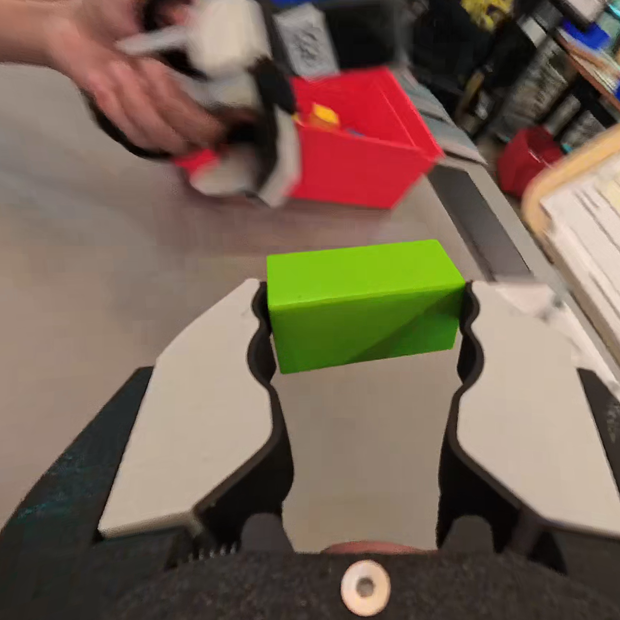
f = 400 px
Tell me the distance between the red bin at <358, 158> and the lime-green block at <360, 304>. About 0.364m.
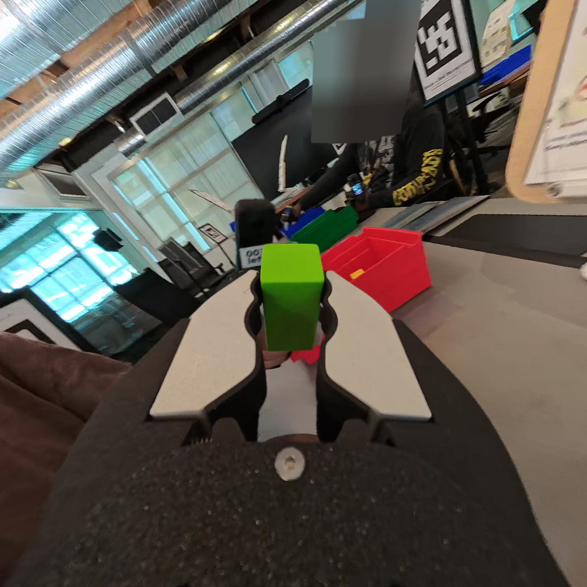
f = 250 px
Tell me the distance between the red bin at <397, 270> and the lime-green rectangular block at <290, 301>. About 0.339m.
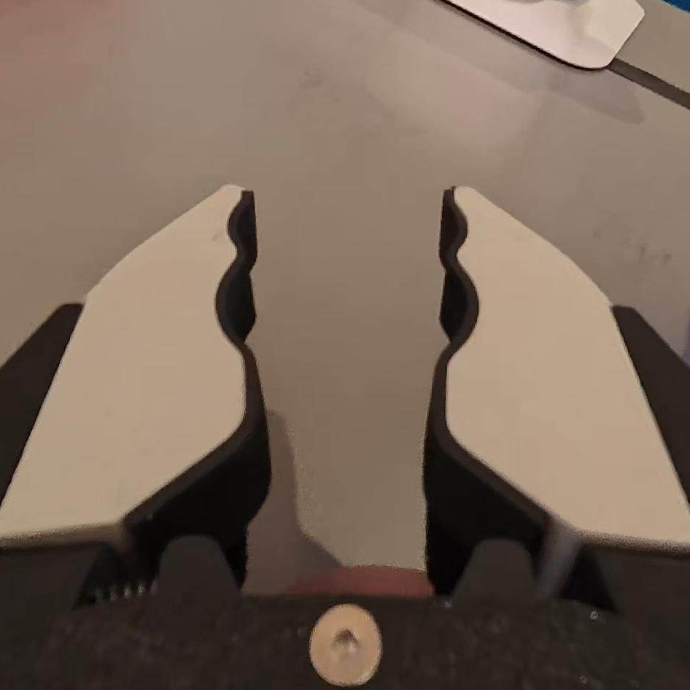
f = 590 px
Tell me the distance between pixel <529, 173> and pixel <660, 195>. About 0.079m.
